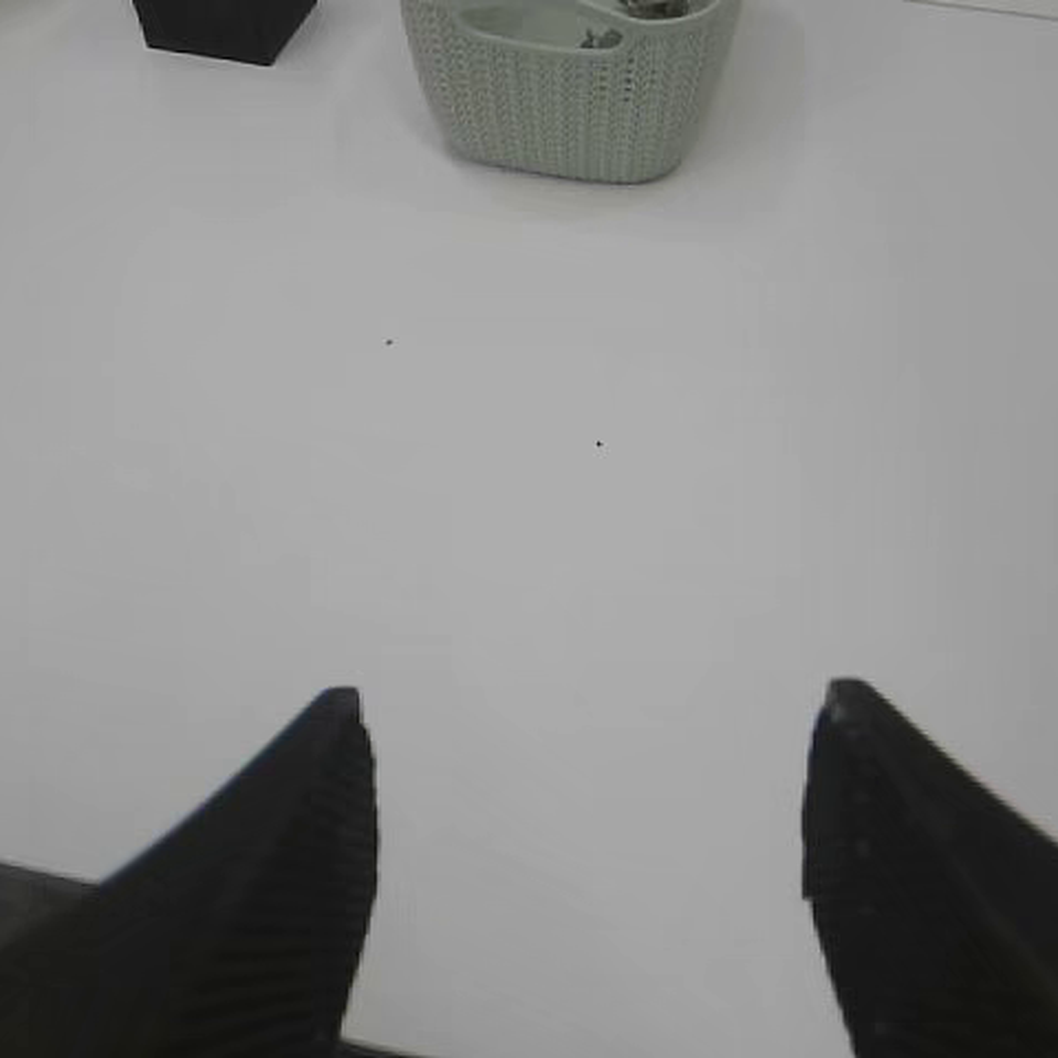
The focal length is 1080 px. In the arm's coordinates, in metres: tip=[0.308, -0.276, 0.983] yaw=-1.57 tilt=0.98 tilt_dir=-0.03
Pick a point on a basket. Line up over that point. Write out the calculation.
Basket: at (560, 102)
Spot straight below the gripper: (542, 984)
Error right in the image ≈ 0.006 m
Error up in the image ≈ 0.356 m
Image right, in the arm's axes = (cos(yaw), sin(yaw)) = (cos(-1.57), sin(-1.57)) = (0.001, -1.000)
Image up, in the arm's axes = (-sin(yaw), cos(yaw)) = (1.000, 0.001)
Move = error right × image right + error up × image up = 0.006 × (0.001, -1.000) + 0.356 × (1.000, 0.001) = (0.356, -0.006) m
New position = tip + move = (0.308, -0.276) + (0.356, -0.006) = (0.664, -0.282) m
Distance to move = √(0.356² + (-0.006)²) = 0.356 m
Lined up already (within 0.02 m)? 0.356 ≥ 0.02, so no
